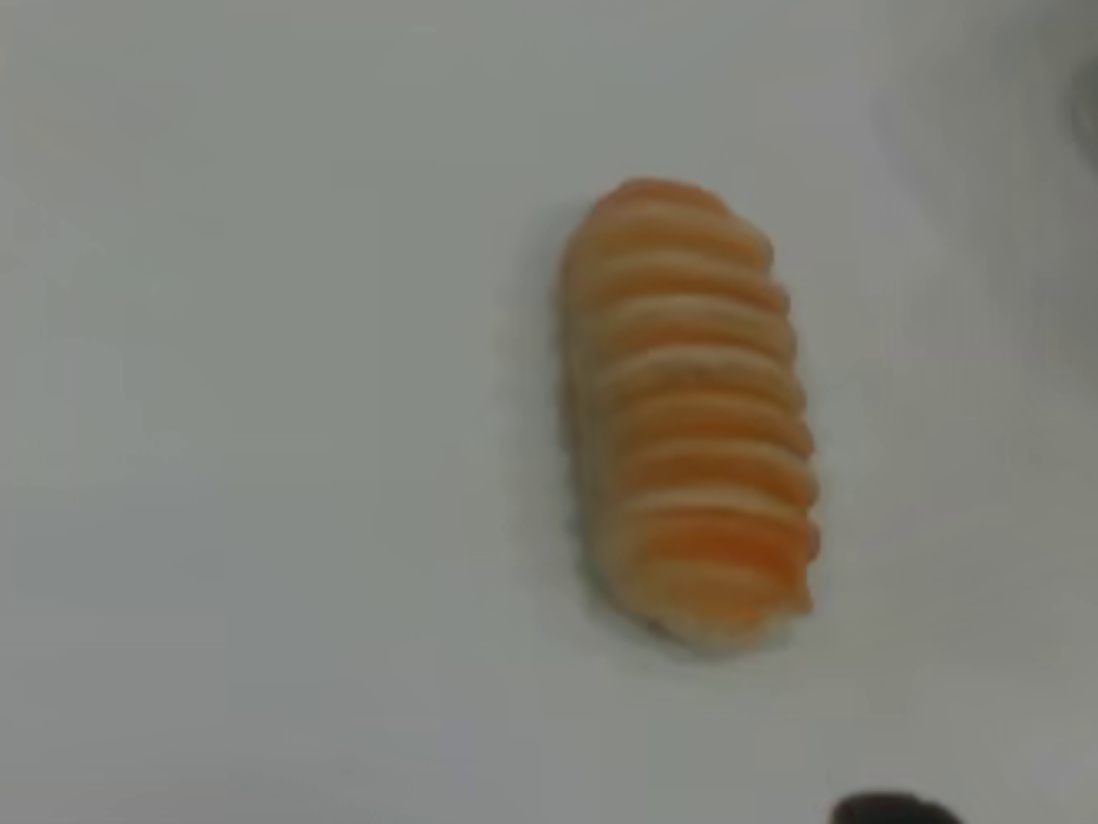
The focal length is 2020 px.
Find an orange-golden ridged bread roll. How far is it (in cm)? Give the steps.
Pixel: (696, 484)
Endpoints: (575, 426), (801, 397)
Size in the image = sqrt((801 - 575)^2 + (426 - 397)^2) = 228 px
Real size ≈ 6.2 cm
Distance = focal length * real size / size in the image = 2020 * 6.2 / 228 = 54.9 cm
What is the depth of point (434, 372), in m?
0.585
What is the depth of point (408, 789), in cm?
50.8
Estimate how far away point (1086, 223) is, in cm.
65.0
